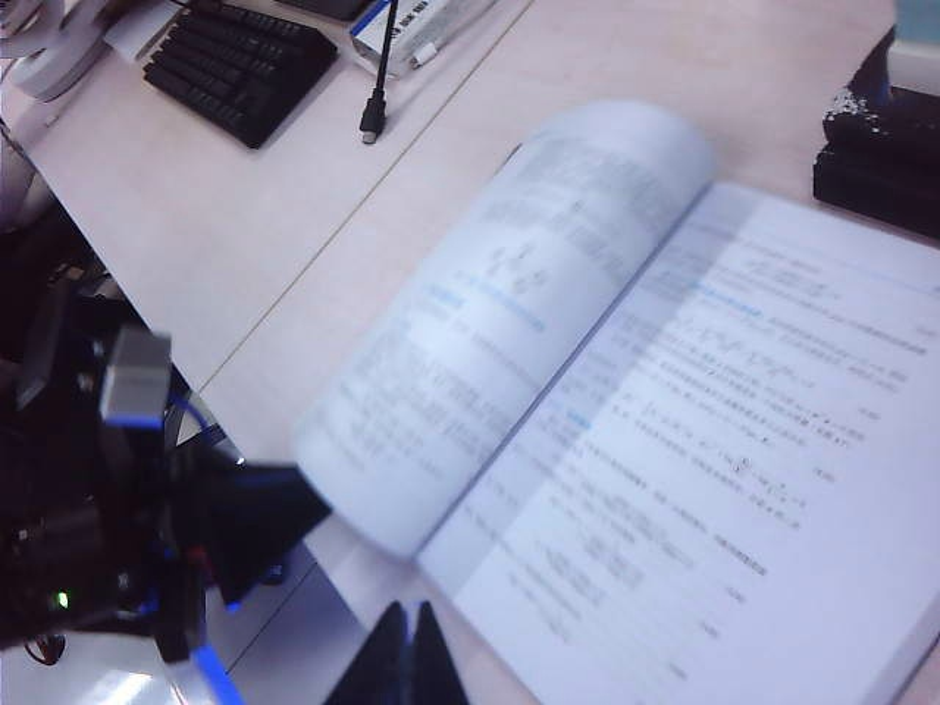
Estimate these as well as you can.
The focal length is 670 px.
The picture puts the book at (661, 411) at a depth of 31.6 centimeters.
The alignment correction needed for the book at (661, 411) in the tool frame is 9.1 centimeters right and 10.8 centimeters down.
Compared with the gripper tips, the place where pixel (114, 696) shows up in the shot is lower.
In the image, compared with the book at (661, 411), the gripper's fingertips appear lower.
